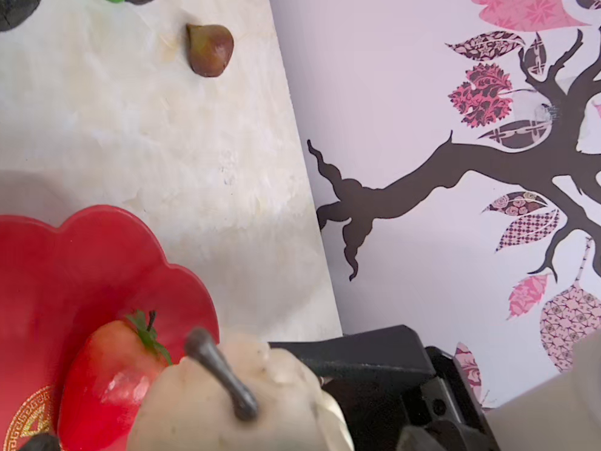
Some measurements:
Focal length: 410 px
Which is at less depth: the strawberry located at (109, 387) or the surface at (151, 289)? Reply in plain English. Should be the strawberry located at (109, 387).
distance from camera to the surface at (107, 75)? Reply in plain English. It's 32.0 centimeters away.
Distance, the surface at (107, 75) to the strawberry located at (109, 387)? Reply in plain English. About 23.6 centimeters, straight-line.
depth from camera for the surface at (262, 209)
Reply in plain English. Roughly 53.8 centimeters.
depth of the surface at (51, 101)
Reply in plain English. Approximately 26.5 centimeters.
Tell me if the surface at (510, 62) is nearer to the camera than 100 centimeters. Yes.
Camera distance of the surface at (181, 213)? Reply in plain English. The depth is 37.9 centimeters.
